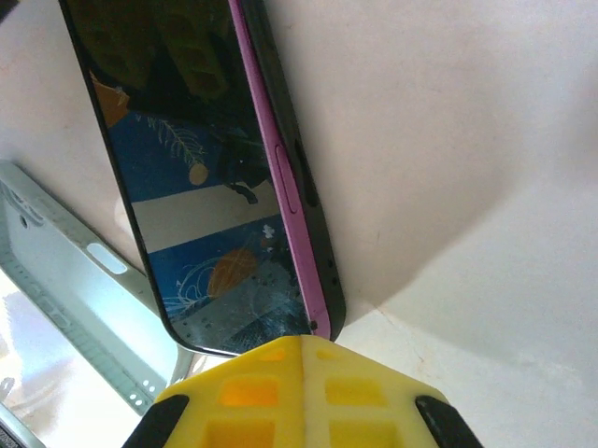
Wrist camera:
How far off is the purple-edged phone @ (206, 206) from whoever took this picture? No need to be exact. -> Approx. 11 cm
the depth at the pale green case @ (65, 299)? No need to be exact. -> Approx. 20 cm
Compare the depth of the point at (247, 218) and the point at (494, 146). Which is farther? -> The point at (247, 218)
Please tell me the depth of the point at (86, 212) as seen from the camera. No need to be exact. -> Approx. 17 cm
Is the point at (113, 234) further back in the scene than the point at (311, 232)? True or false? -> True
Could you check if the point at (223, 128) is closer to the camera than 20 cm? True or false? -> True
